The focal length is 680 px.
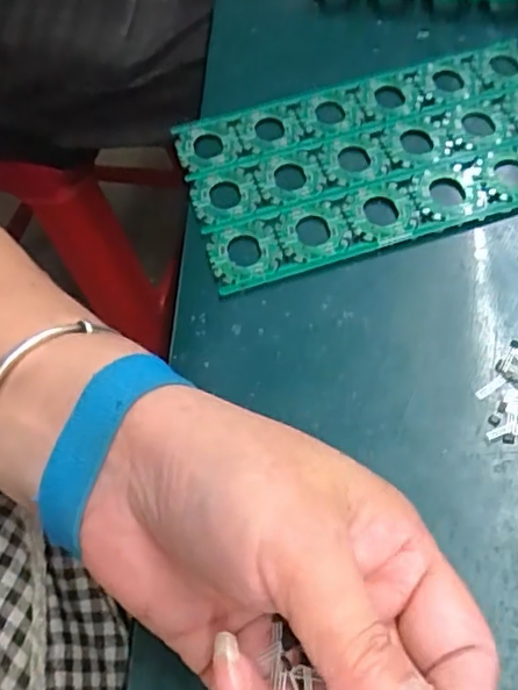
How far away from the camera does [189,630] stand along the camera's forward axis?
196 mm

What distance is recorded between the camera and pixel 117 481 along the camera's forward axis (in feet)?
0.625

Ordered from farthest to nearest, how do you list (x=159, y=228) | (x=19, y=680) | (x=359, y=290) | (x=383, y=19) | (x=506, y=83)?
(x=159, y=228)
(x=383, y=19)
(x=506, y=83)
(x=359, y=290)
(x=19, y=680)

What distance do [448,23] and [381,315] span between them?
0.239 meters

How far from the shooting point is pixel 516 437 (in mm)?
255

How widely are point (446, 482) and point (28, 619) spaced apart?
0.173 m

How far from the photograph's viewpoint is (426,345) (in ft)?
0.938

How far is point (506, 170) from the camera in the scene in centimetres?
33.7

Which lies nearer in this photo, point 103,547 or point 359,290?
point 103,547

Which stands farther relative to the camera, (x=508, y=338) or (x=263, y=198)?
(x=263, y=198)

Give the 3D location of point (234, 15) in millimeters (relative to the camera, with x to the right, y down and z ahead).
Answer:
(-16, -221, 463)

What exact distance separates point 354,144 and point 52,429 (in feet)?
0.755

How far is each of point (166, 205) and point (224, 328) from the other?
116.1 cm

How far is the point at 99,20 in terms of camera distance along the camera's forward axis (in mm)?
651

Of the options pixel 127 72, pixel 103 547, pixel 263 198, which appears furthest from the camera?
pixel 127 72

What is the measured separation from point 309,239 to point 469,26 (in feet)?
0.668

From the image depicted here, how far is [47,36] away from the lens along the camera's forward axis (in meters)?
0.663

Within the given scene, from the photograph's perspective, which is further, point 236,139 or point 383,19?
point 383,19

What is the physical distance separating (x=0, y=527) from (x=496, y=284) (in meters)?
0.241

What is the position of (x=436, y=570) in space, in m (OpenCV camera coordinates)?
(0.048, 0.062, 0.180)

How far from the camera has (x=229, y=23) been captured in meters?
0.459

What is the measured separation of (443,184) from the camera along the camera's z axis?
337mm

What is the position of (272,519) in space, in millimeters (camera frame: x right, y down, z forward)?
(3, 42, 162)
